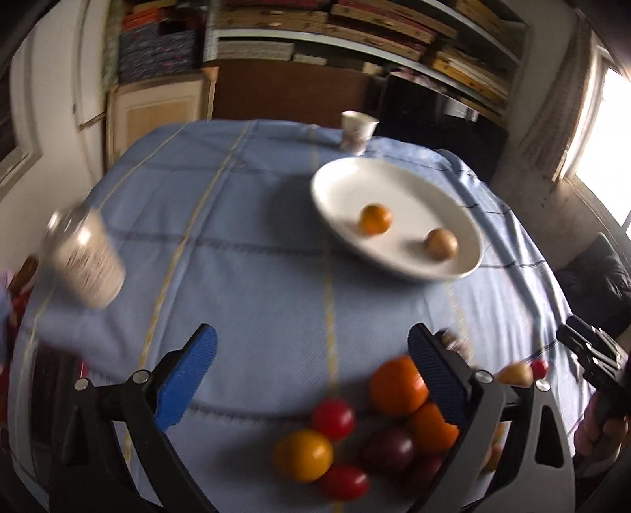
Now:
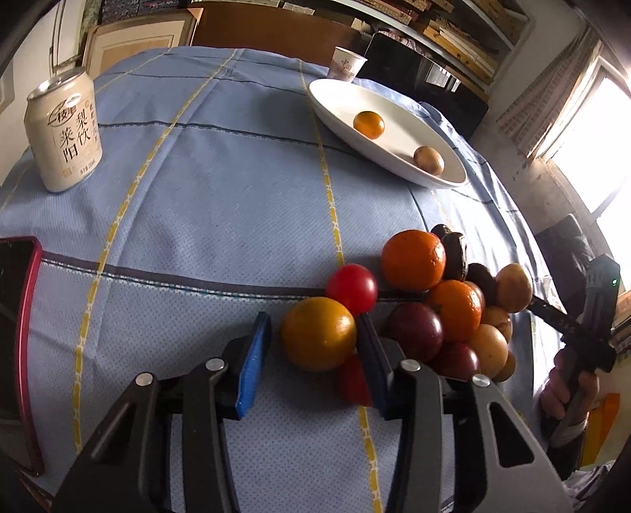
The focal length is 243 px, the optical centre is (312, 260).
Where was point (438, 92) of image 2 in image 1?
[459, 124]
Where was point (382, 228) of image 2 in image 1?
[380, 345]
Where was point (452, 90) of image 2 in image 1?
[472, 119]
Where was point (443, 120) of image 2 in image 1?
[463, 169]
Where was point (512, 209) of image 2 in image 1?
[537, 260]
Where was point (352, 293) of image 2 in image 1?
[332, 425]
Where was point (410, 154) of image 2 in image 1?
[422, 239]
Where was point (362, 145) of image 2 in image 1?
[365, 257]
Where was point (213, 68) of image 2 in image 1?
[224, 153]
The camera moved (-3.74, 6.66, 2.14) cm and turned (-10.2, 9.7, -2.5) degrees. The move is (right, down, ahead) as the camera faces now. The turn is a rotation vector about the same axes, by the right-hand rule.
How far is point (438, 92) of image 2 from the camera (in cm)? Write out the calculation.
Same point in image 1: (459, 124)
Lens distortion: too large to triangulate
Estimated depth ≈ 105.5 cm
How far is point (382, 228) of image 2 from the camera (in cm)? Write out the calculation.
Same point in image 1: (380, 345)
Lens distortion: too large to triangulate
Estimated depth ≈ 20.3 cm
